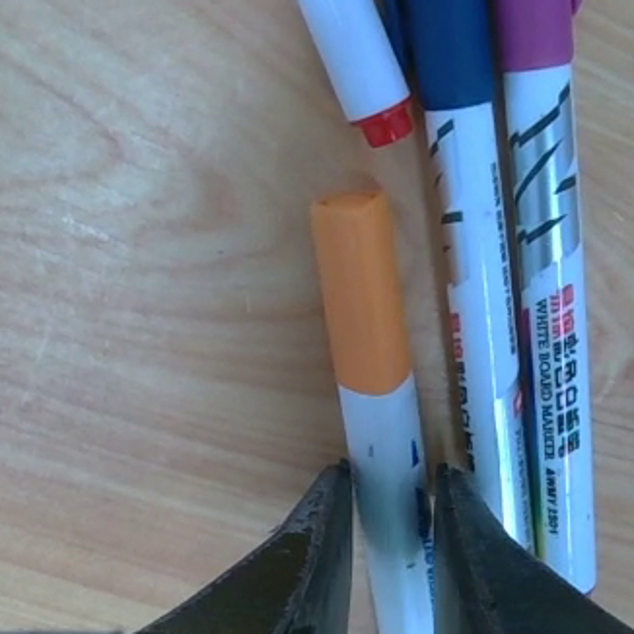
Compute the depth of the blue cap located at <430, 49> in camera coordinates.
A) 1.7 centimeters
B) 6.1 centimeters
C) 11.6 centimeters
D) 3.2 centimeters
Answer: C)
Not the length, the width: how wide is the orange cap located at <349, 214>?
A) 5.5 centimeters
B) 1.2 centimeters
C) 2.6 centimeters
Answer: B)
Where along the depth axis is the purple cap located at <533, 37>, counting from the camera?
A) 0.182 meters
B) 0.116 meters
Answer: B)
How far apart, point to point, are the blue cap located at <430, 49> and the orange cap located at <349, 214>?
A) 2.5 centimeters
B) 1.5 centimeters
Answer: A)
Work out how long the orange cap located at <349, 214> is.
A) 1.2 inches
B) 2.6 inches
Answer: A)
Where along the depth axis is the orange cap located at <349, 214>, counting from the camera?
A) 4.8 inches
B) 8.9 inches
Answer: A)
